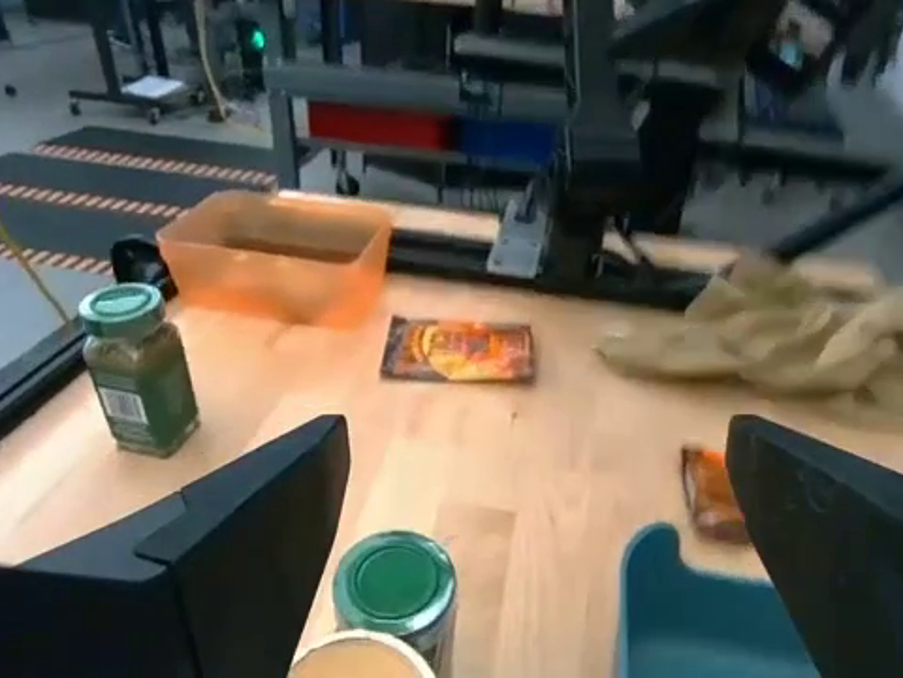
| forward fingertip travel left to the green-lidded jar @ (132, 351) (cm) | 23.9 |
| lateral correction for the dark green lid @ (121, 311) | left |
| side offset from the gripper to the green-lidded jar @ (132, 351) (cm) | left by 21.6 |
